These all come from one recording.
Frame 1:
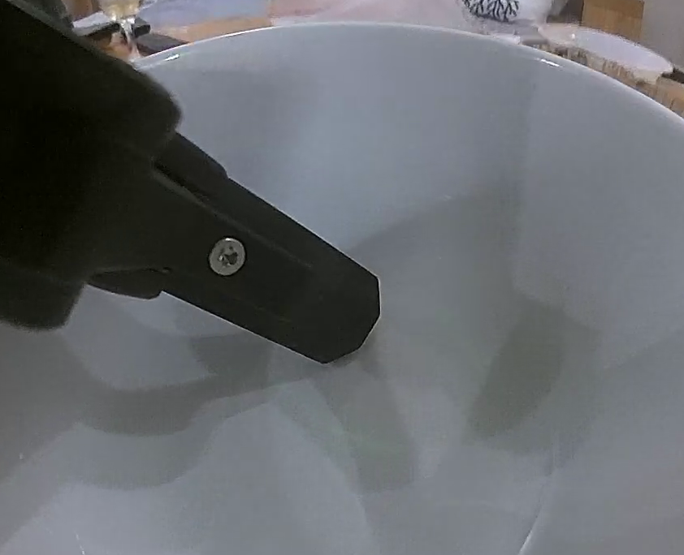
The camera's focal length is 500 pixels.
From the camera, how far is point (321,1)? 35.4 cm
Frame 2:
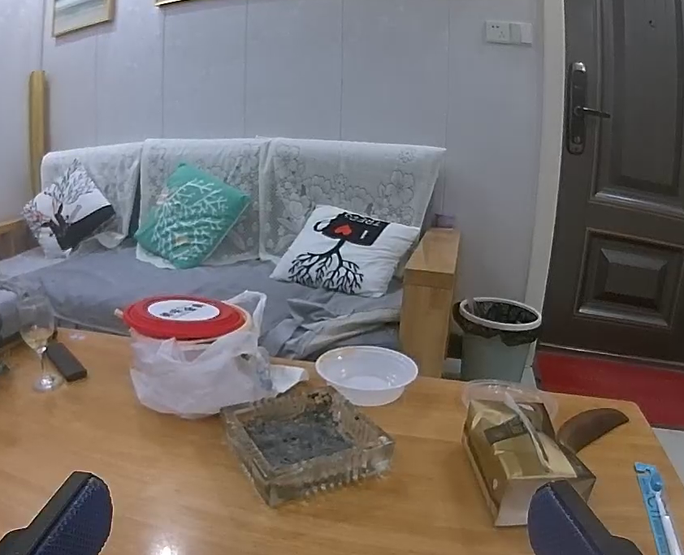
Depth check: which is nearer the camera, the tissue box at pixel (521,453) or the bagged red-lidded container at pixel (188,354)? the tissue box
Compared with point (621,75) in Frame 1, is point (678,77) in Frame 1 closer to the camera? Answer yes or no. no
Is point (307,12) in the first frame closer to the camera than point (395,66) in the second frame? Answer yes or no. yes
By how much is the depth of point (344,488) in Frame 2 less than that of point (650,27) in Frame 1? 76.6 cm
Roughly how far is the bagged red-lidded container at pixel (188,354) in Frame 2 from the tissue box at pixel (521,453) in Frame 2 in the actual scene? 41.4 cm
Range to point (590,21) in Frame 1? 80.2 cm
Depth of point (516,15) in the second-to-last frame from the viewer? 111.3 cm
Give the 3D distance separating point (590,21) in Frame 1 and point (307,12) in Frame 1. 73.6 cm
